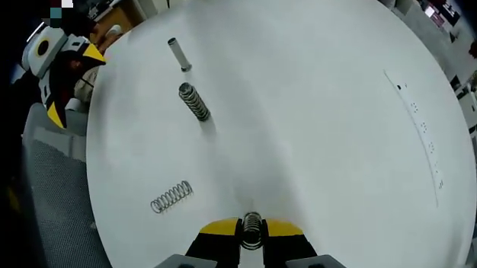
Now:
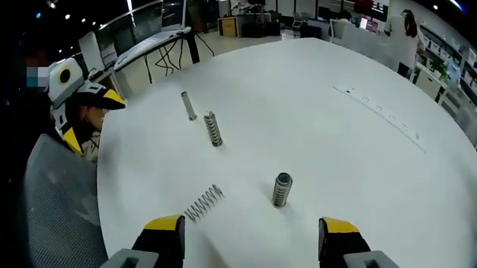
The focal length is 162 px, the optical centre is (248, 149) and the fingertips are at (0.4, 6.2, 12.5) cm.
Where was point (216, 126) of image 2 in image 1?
[200, 102]
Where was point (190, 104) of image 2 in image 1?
[181, 53]
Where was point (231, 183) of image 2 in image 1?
[203, 179]
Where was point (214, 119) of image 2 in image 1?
[195, 94]
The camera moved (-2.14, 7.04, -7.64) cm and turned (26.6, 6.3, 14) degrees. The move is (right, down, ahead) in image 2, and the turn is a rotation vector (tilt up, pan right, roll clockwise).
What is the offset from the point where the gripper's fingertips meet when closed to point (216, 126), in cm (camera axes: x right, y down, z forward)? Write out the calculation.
Same point in image 1: (200, 102)
Lens distortion: small
Corrected for the turn = (200, 102) rotated by (-26.6, -6.3, -14) degrees = (179, 194)
Shift in y = 194 − 126 = 68 px
Pixels from centre = 194 − 149 = 45 px
Depth = (focal length × move down − pixels from centre × move ahead) ÷ shift = (162 × 7.04 − 45 × (-7.64)) ÷ 68 = (1140.48 − (-343.8)) ÷ 68 = 1484.28 ÷ 68 = 21.8 cm
Right of the camera = (x − centre x) × depth ÷ focal length = (216 − 248) × 21.8 ÷ 162 = -4.3 cm
Down from the camera = (y − centre y) × depth ÷ focal length = (126 − 149) × 21.8 ÷ 162 = -3.1 cm
From the fingertips = (right, down, depth) − fingertips = (-4.3, -3.1, 21.8) − (0.4, 6.2, 12.5) = (-4.7, -9.3, 9.3) cm
Is that point where the fingertips would close? no
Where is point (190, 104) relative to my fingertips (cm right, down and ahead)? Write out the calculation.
Same point in image 1: (181, 53)
Lens distortion: too large to triangulate
Depth ≈ 26.8 cm
Right of the camera ≈ -10.5 cm
Down from the camera ≈ -8.1 cm
From the fingertips = (right, down, depth) − fingertips = (-10.5, -8.1, 26.8) − (0.4, 6.2, 12.5) = (-10.9, -14.3, 14.3) cm
Is that point where the fingertips would close? no
